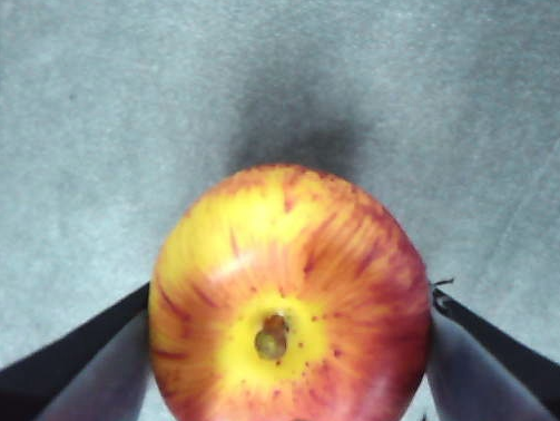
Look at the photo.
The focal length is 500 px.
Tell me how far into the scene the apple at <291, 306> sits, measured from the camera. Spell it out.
ten centimetres

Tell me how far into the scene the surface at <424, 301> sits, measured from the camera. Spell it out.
eleven centimetres

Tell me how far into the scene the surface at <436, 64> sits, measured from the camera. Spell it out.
sixteen centimetres

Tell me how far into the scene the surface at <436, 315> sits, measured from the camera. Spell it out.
eleven centimetres

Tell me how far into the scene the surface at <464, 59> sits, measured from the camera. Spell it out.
sixteen centimetres

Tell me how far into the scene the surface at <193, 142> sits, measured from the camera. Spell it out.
seventeen centimetres

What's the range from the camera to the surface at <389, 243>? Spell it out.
ten centimetres

